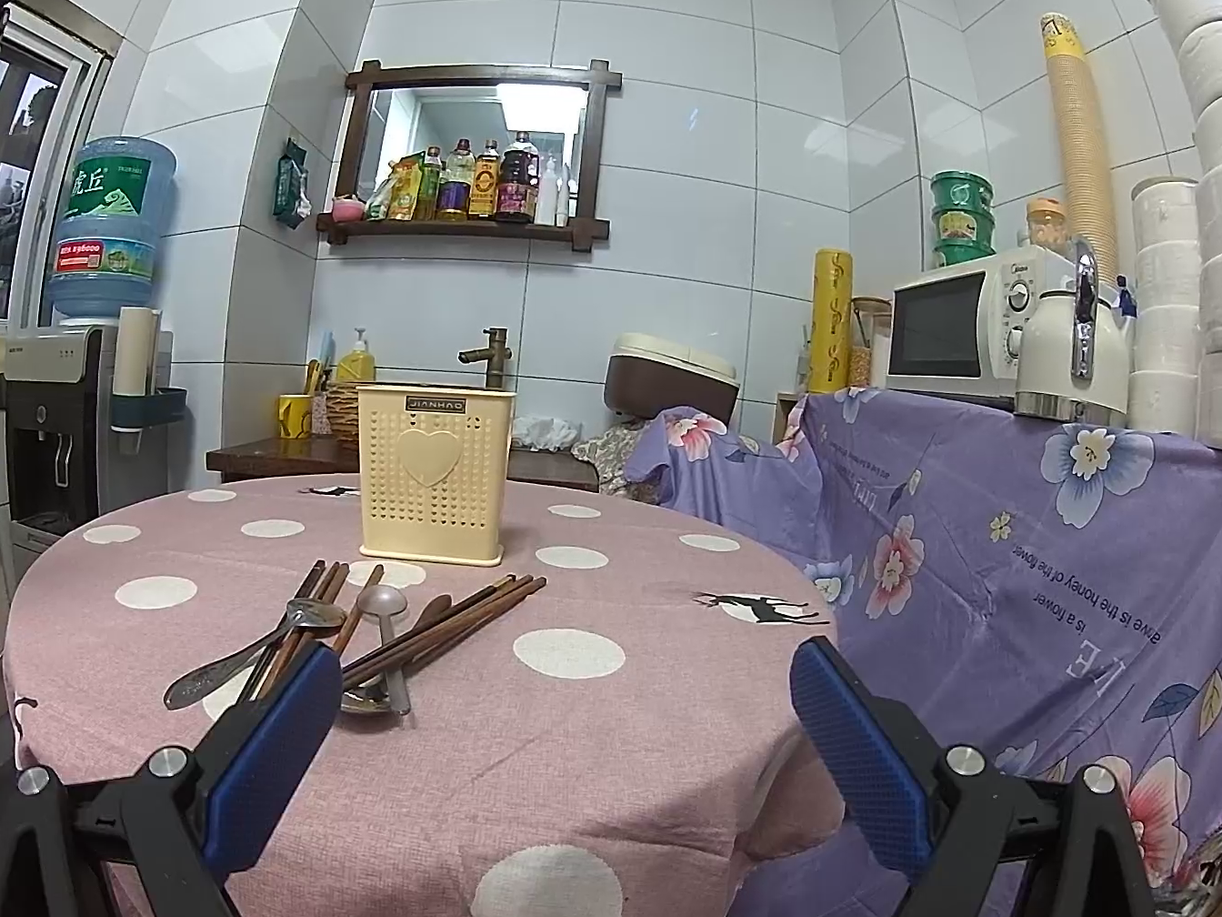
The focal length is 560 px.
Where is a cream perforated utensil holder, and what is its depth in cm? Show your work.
Pixel: (435, 472)
Endpoints: (360, 468), (504, 479)
Span in the image = sqrt((504 - 360)**2 + (479 - 468)**2) = 144 px
True span ~ 13.2 cm
Distance from the camera = focal length * true span / span in the image = 560 * 13.2 / 144 = 51.3 cm
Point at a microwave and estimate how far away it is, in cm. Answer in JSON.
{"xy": [965, 325], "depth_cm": 74.8}
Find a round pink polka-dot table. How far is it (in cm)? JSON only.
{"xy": [583, 734], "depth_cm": 25.6}
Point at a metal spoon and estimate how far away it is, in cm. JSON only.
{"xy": [251, 652], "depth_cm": 27.9}
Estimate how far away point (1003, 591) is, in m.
0.489
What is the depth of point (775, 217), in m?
1.331
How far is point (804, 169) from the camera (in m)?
1.301
